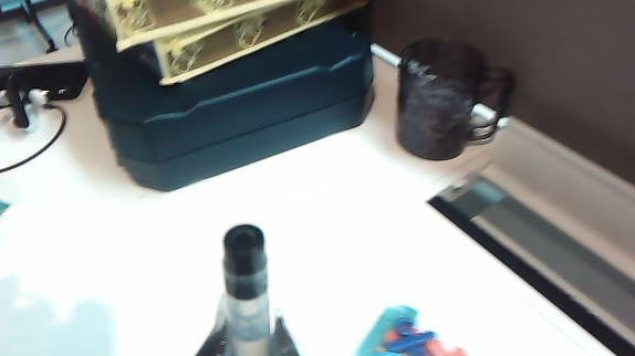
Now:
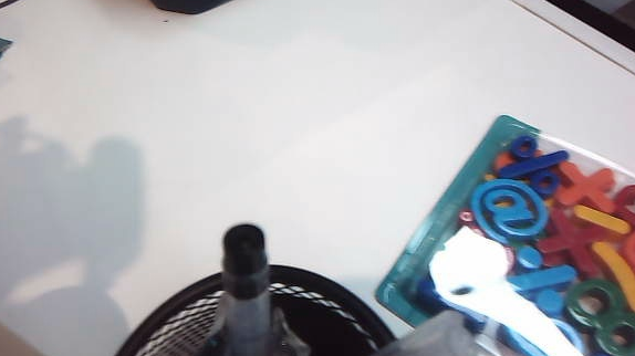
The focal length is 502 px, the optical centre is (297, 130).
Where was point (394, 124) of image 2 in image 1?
[315, 299]
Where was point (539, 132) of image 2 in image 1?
[417, 313]
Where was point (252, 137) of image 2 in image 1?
[205, 305]
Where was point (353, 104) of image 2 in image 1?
[285, 280]
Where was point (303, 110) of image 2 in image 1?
hidden
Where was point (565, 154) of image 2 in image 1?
[432, 334]
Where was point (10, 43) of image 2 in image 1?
[7, 206]
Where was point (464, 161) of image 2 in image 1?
[364, 334]
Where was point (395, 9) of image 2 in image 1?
[322, 201]
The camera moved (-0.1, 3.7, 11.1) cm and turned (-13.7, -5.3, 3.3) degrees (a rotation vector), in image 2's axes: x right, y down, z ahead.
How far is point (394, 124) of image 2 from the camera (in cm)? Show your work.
Match in image 1: (315, 299)
Lens distortion: small
Without the rotation = (315, 299) rotated by (13.7, 5.3, -3.3) degrees = (366, 171)
Shift in y = 171 - 124 = 47 px
Pixels from centre = 171 - 130 = 41 px
Depth = (focal length * move down - pixels from centre * move ahead) / shift = (502 * 3.7 - 41 * 11.1) / 47 = (1857.4 - 455.1) / 47 = 1402.3 / 47 = 29.8 cm
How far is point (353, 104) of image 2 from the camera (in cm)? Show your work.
Match in image 1: (285, 280)
Lens distortion: small
Without the rotation = (285, 280) rotated by (13.7, 5.3, -3.3) degrees = (336, 155)
Shift in y = 155 - 104 = 51 px
Pixels from centre = 155 - 130 = 25 px
Depth = (focal length * move down - pixels from centre * move ahead) / shift = (502 * 3.7 - 25 * 11.1) / 51 = (1857.4 - 277.5) / 51 = 1579.9 / 51 = 31.0 cm
